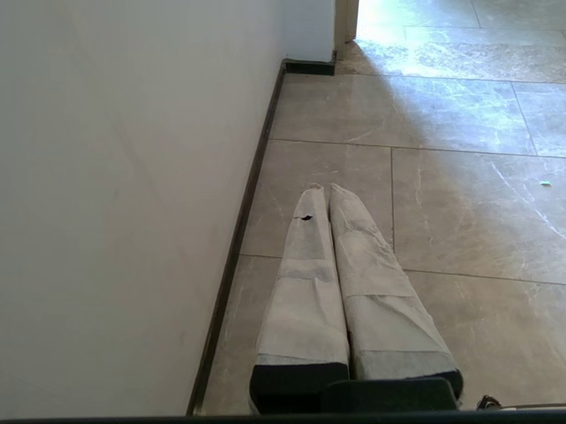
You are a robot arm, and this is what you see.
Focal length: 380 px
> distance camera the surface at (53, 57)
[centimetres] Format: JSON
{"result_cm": 31.2}
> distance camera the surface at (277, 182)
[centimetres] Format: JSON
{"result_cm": 105.0}
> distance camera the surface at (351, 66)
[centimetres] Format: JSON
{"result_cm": 138.8}
